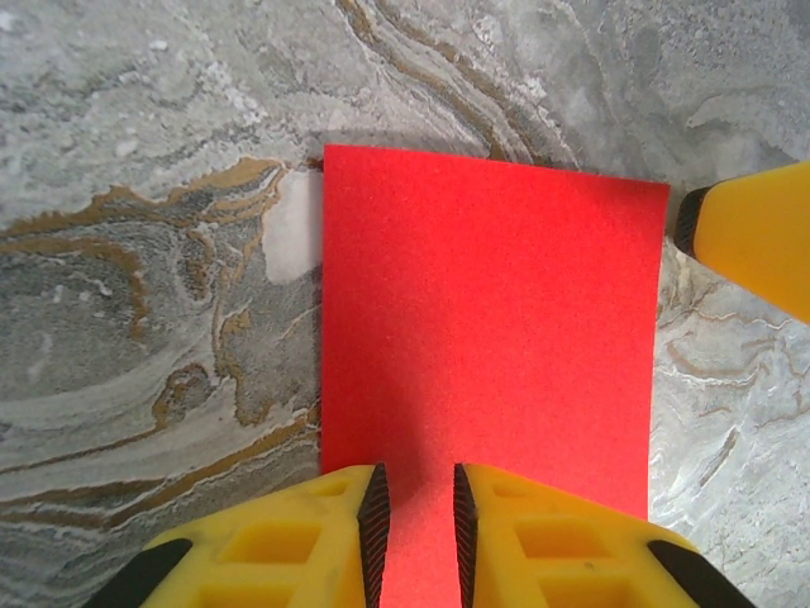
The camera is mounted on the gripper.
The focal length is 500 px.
tip-to-red paper sheet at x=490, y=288 offset (mm; positive means right and up and forward):
14, 31, 24
